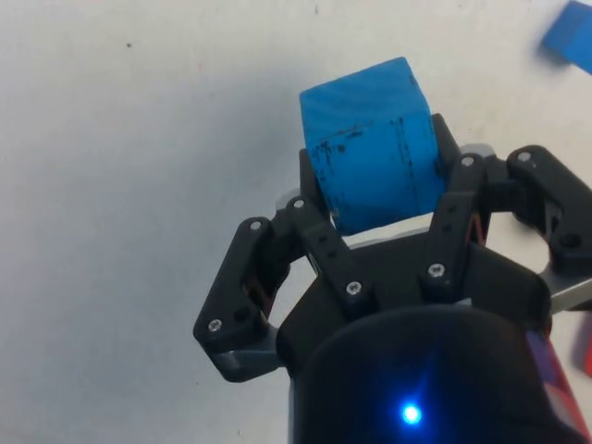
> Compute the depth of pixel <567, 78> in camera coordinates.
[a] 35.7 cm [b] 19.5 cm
[a]
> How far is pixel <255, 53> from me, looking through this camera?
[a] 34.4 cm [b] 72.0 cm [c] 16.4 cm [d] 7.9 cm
[a]
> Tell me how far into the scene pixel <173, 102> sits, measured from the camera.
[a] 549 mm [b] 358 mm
[b]
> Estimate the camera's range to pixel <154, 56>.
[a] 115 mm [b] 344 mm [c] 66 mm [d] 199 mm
[b]
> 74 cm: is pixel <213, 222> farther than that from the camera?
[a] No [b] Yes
[a]
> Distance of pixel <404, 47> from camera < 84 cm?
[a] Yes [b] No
[a]
